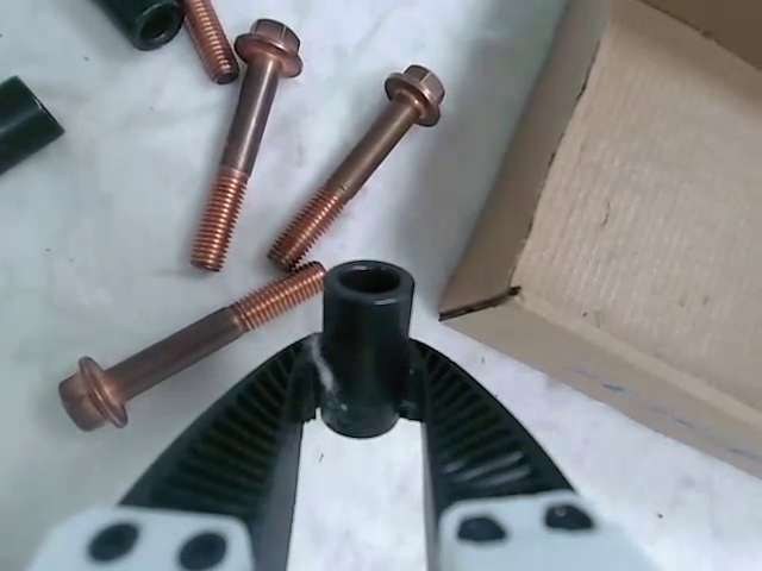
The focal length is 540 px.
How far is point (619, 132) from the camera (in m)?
0.22
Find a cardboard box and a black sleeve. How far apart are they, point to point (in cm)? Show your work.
Cardboard box: at (643, 179), depth ≈ 21.7 cm
Black sleeve: at (367, 339), depth ≈ 11.7 cm
Gap in the image plane ≈ 12.0 cm
Depth gap = 21.7 - 11.7 = 10.0 cm
Total distance = √(gap in the image plane² + depth gap²) = √(12.0² + 10.0²) = 15.6 cm
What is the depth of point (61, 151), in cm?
16.8
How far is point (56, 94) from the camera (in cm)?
17.1
